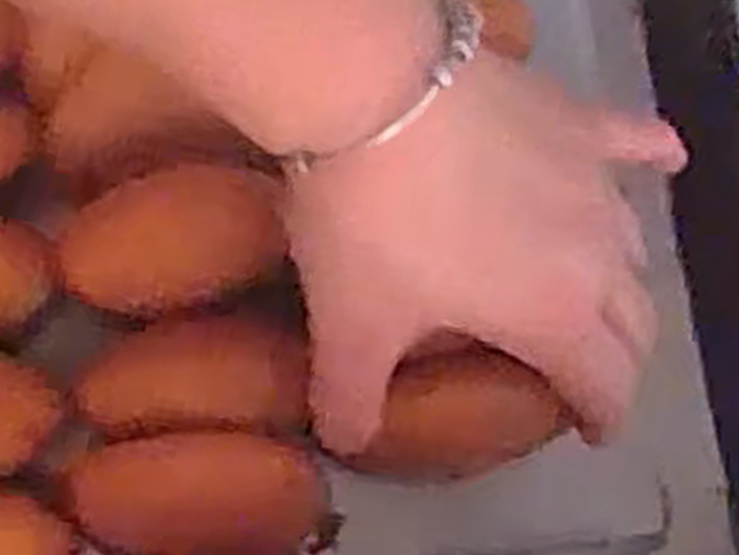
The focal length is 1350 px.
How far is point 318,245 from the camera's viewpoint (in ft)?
1.217

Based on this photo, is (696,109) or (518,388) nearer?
(518,388)

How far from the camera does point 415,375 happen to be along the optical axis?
0.406m

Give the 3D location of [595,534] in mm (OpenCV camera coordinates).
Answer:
(81, 93, 510)

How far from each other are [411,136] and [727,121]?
213 mm

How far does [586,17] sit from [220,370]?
208 mm

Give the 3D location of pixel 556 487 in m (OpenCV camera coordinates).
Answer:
(0.067, 0.076, 0.509)

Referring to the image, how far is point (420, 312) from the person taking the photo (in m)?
0.382

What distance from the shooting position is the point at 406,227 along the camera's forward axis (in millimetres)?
366

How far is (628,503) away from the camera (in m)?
0.507

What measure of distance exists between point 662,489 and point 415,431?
123 mm

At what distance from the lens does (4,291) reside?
432 millimetres

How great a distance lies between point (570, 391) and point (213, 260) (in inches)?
4.68

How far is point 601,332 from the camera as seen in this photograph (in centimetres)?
40.0

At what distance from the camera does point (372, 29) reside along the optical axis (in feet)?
1.149

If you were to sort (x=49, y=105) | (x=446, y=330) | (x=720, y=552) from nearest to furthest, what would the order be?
(x=446, y=330)
(x=49, y=105)
(x=720, y=552)

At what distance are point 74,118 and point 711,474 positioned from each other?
0.843 feet

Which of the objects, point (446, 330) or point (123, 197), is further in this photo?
point (123, 197)

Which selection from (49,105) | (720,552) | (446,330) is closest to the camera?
(446,330)

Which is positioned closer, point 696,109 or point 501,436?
point 501,436

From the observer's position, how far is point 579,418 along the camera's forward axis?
41.7cm

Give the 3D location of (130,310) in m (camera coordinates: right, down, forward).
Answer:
(-0.078, 0.011, 0.436)
